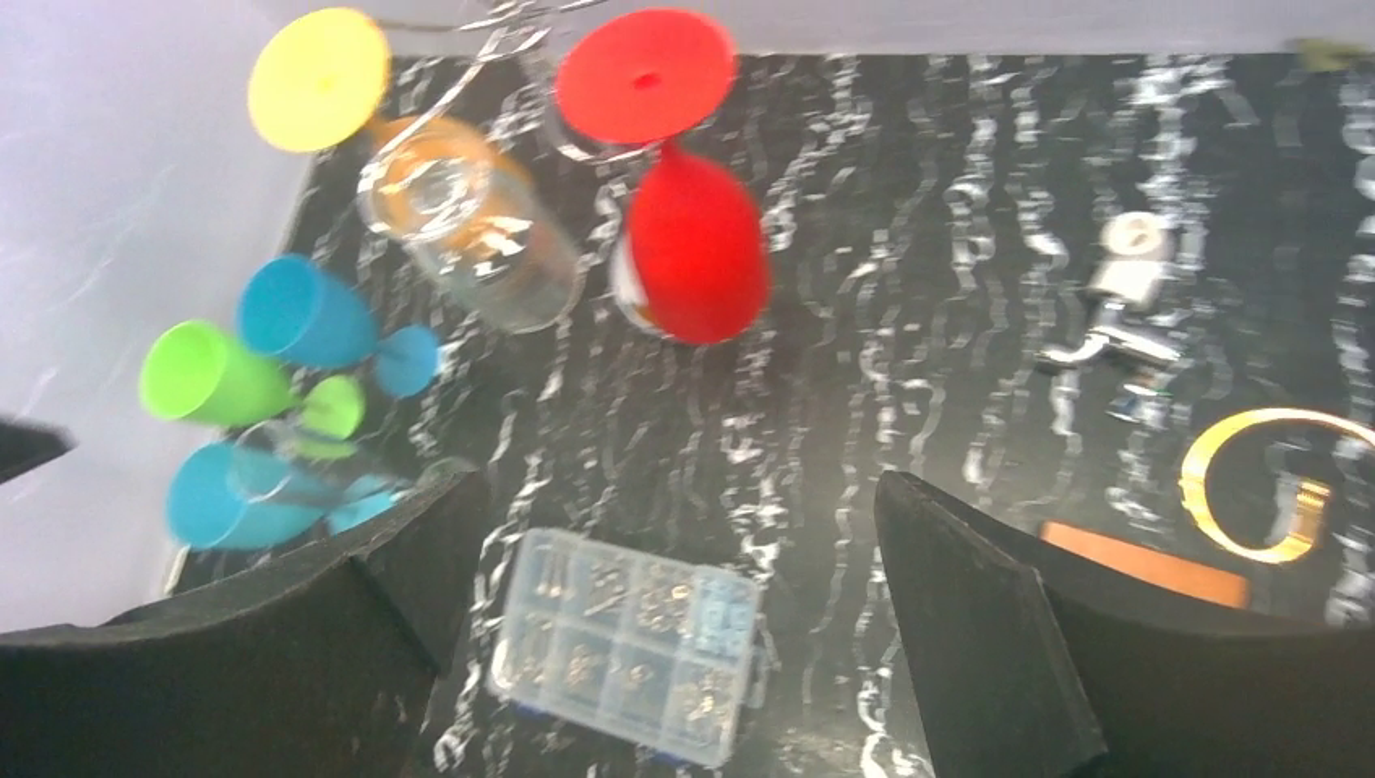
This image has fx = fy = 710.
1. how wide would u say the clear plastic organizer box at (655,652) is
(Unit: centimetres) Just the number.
13.4
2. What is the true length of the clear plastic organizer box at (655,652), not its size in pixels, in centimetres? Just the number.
20.1
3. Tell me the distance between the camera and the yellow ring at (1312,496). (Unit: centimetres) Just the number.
46.7
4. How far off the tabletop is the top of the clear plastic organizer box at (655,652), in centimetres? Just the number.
4.1
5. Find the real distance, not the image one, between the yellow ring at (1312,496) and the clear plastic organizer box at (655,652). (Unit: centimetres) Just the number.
46.8
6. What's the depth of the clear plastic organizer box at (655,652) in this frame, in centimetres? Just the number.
53.8
